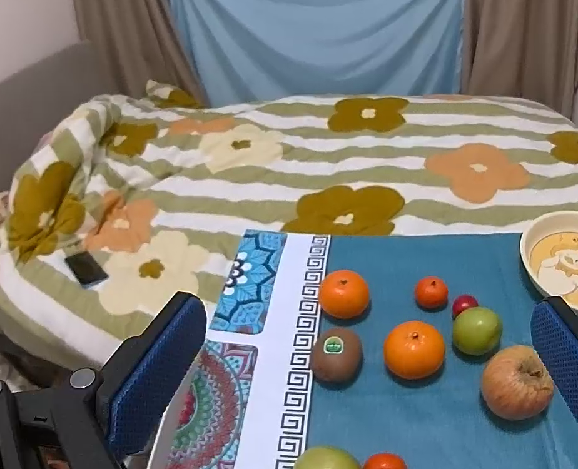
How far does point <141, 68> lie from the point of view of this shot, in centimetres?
164.2 cm
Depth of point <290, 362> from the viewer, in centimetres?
40.0 cm
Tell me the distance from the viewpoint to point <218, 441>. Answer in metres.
0.337 m
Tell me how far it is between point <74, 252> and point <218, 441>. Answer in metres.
0.753 m
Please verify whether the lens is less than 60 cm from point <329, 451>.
Yes
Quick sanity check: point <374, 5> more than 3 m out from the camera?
No
